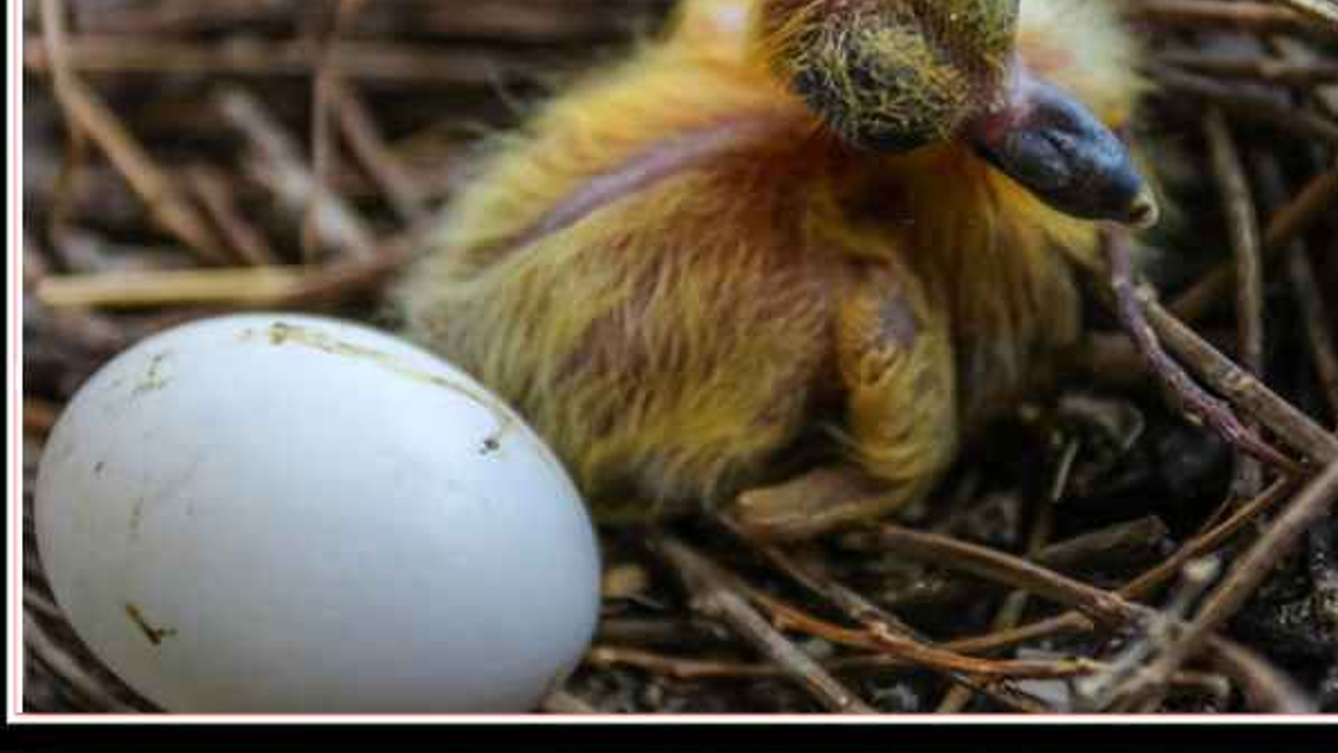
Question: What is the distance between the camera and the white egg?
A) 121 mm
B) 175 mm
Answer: B)

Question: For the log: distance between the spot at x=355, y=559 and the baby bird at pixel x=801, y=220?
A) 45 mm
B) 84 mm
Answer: A)

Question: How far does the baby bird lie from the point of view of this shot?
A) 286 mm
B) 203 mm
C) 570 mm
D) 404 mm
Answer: B)

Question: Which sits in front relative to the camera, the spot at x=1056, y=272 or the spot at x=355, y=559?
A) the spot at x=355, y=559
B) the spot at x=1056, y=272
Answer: A)

